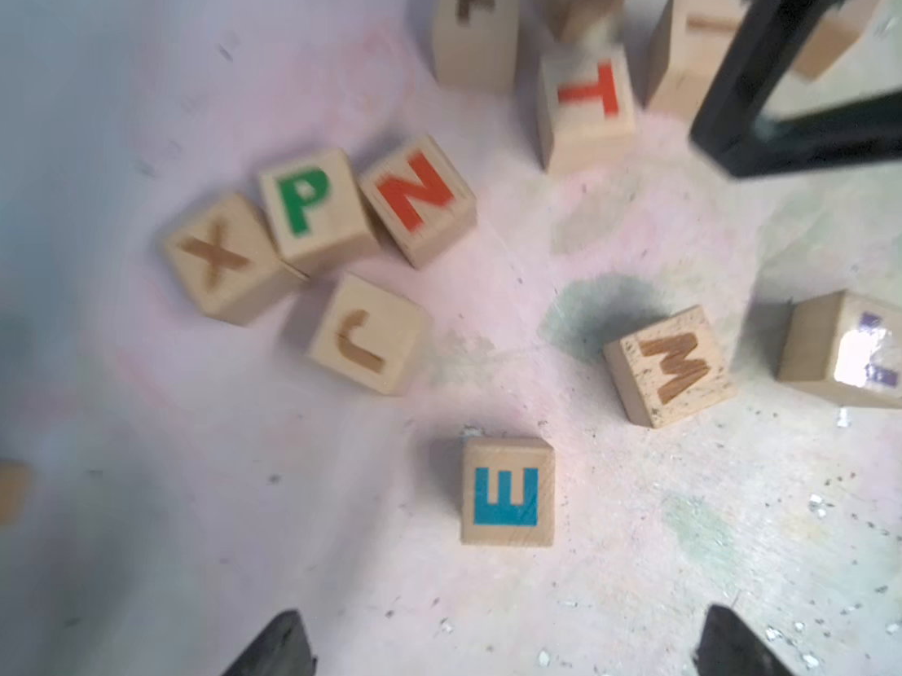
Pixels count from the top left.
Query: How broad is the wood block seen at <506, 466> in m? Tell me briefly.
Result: 0.029 meters
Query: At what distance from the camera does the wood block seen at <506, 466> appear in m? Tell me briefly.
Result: 0.176 meters.
